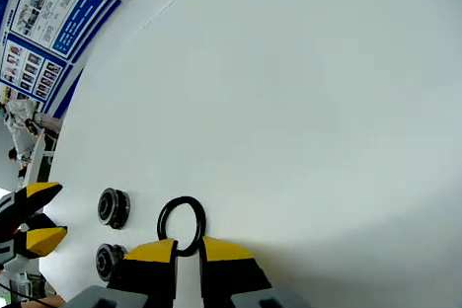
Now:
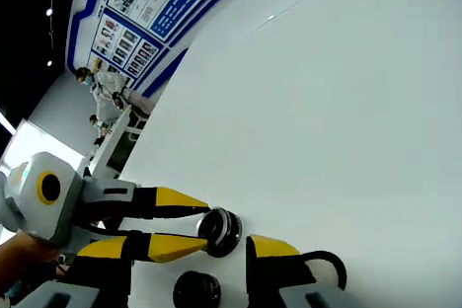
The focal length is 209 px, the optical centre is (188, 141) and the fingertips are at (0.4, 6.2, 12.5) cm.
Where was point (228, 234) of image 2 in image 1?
[117, 206]
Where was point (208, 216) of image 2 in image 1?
[102, 198]
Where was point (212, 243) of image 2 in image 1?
[108, 217]
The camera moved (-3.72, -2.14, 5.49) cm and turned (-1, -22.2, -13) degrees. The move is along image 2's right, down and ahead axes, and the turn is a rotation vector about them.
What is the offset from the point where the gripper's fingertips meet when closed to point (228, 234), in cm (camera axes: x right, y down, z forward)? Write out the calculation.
In image 1: (117, 206)
Lens distortion: too large to triangulate
Depth by eye ≈ 15.2 cm
Right of the camera ≈ 3.2 cm
Down from the camera ≈ 7.4 cm
From the fingertips = (right, down, depth) − fingertips = (3.2, 7.4, 15.2) − (0.4, 6.2, 12.5) = (2.8, 1.2, 2.7) cm
Would closing now pinch that exact spot? no
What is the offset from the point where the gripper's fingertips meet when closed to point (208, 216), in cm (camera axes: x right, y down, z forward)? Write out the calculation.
In image 1: (102, 198)
Lens distortion: large, but it has little effect on this depth
With the camera's turn undone = (102, 198) rotated by (1, 22.2, 13) degrees = (178, 179)
Parallax in y = 179 − 216 = -37 px
Pixels from centre = 179 − 141 = 38 px
Depth = (focal length × move down − pixels from centre × move ahead) / parallax = (209 × (-2.14) − 38 × 5.49) / (-37) = (-447.26 − 208.62) / (-37) = -655.88 / (-37) = 17.7 cm
Right of the camera ≈ 1.8 cm
Down from the camera ≈ 6.7 cm
From the fingertips = (right, down, depth) − fingertips = (1.8, 6.7, 17.7) − (0.4, 6.2, 12.5) = (1.4, 0.5, 5.2) cm
Would closing now pinch that exact spot? no
